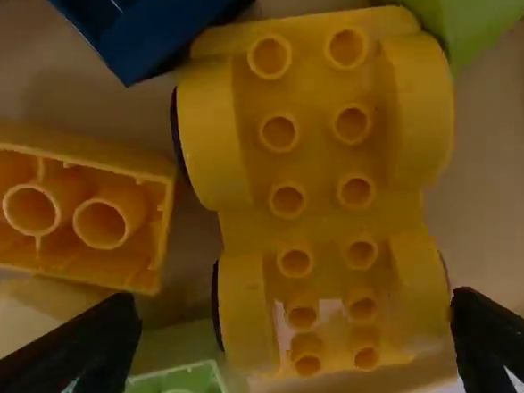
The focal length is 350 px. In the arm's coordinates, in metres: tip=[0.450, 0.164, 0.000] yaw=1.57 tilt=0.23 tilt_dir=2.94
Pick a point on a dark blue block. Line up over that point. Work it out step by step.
Dark blue block: pixel (147, 8)
Spot straight below the gripper: (295, 308)
Gap right in the image ≈ -0.028 m
Gap up in the image ≈ 0.073 m
Image right, in the arm's axes = (cos(yaw), sin(yaw)) = (cos(1.57), sin(1.57)) = (0.001, 1.000)
Image up, in the arm's axes = (-sin(yaw), cos(yaw)) = (-1.000, 0.001)
Move = gap right × image right + gap up × image up = -0.028 × (0.001, 1.000) + 0.073 × (-1.000, 0.001) = (-0.073, -0.028) m
Target = tip + move = (0.450, 0.164) + (-0.073, -0.028) = (0.377, 0.136) m
Length of the move = √((-0.073)² + (-0.028)²) = 0.078 m
Lined up before the move (within 0.02 m)? 0.078 ≥ 0.02, so no
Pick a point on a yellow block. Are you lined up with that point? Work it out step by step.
Yellow block: pixel (79, 209)
Spot straight below the gripper: (295, 308)
Gap right in the image ≈ -0.052 m
Gap up in the image ≈ 0.031 m
Image right, in the arm's axes = (cos(yaw), sin(yaw)) = (cos(1.57), sin(1.57)) = (0.001, 1.000)
Image up, in the arm's axes = (-sin(yaw), cos(yaw)) = (-1.000, 0.001)
Move = gap right × image right + gap up × image up = -0.052 × (0.001, 1.000) + 0.031 × (-1.000, 0.001) = (-0.031, -0.052) m
Target = tip + move = (0.450, 0.164) + (-0.031, -0.052) = (0.419, 0.112) m
Length of the move = √((-0.031)² + (-0.052)²) = 0.061 m
Lined up (within 0.02 m)? 0.061 ≥ 0.02, so no
